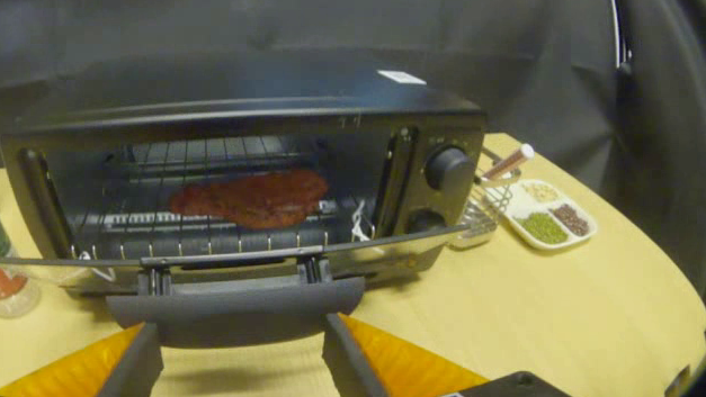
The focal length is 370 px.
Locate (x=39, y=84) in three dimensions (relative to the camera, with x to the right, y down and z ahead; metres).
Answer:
(-0.466, -0.198, 0.369)

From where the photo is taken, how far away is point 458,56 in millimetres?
657

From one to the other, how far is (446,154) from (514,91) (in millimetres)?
649

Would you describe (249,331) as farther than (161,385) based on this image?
No

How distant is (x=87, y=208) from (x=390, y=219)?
263mm

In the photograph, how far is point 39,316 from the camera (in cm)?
21.7

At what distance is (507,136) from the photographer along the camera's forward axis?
812mm

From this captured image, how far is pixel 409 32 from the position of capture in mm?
587

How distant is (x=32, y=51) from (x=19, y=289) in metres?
0.42

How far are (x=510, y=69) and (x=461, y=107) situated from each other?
2.009ft

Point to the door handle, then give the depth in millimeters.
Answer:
(235, 307), 140 millimeters

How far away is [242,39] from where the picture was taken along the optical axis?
1.581ft

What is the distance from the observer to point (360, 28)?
54.8 cm

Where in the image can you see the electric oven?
[240,189]

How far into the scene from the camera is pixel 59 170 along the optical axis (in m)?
0.20

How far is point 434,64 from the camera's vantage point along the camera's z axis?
0.64 metres

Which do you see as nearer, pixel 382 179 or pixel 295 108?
pixel 295 108

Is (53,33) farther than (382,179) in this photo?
Yes

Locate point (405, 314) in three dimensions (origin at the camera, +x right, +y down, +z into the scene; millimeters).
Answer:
(56, 120, 320)
